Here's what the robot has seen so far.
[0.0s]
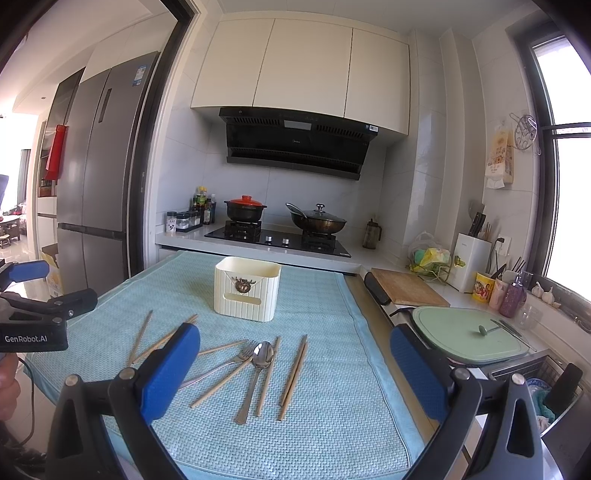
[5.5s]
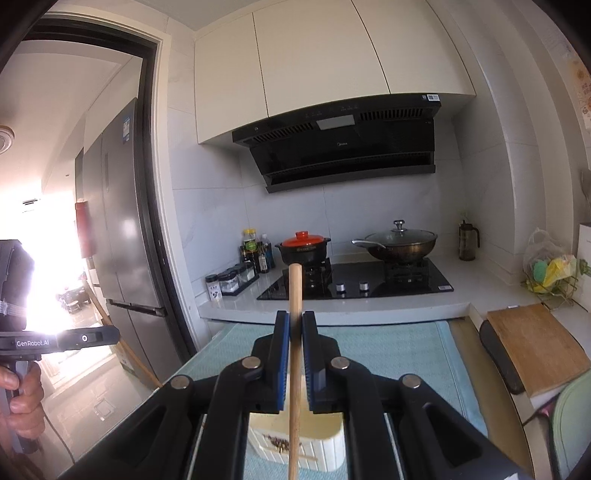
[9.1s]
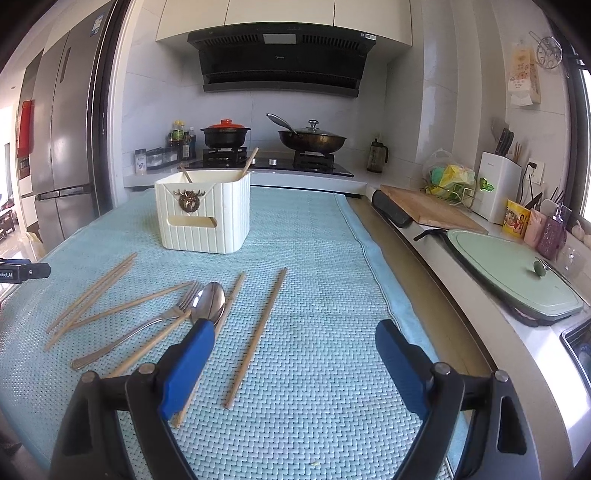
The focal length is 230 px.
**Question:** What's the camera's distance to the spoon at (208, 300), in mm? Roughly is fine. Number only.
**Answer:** 251

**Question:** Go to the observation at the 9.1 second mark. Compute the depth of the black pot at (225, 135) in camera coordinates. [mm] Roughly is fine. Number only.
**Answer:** 964

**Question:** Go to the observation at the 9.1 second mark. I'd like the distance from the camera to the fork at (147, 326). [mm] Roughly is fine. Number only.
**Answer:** 219

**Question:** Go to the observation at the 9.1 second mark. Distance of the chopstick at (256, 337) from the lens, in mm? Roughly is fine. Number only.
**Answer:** 231

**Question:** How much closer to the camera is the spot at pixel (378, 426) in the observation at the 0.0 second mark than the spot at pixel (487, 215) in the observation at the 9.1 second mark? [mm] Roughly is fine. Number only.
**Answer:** 355

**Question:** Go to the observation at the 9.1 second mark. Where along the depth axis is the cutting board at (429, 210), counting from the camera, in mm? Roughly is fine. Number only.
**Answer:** 481

